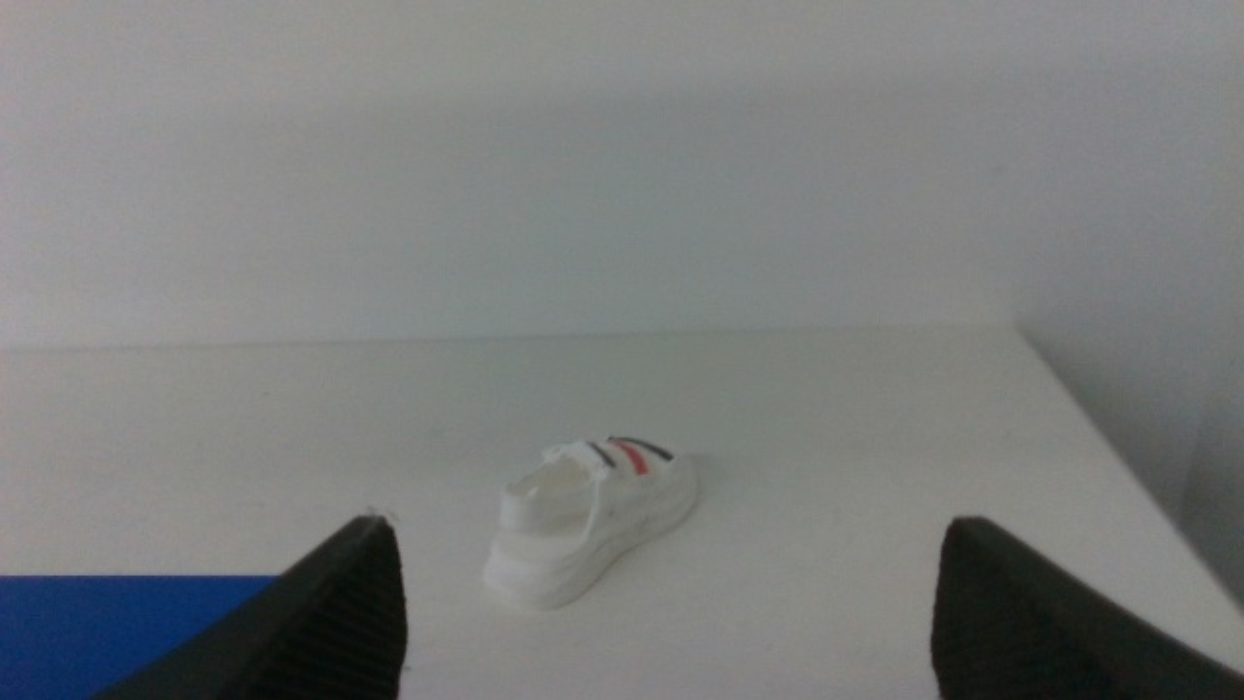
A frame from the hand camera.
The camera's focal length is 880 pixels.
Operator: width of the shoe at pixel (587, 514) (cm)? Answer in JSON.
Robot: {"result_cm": 6.1}
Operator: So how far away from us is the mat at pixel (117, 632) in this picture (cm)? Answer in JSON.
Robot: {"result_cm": 38.4}
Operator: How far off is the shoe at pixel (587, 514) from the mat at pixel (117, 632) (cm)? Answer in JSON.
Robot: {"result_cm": 21.1}
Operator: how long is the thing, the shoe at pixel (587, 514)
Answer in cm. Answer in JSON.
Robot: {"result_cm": 11.3}
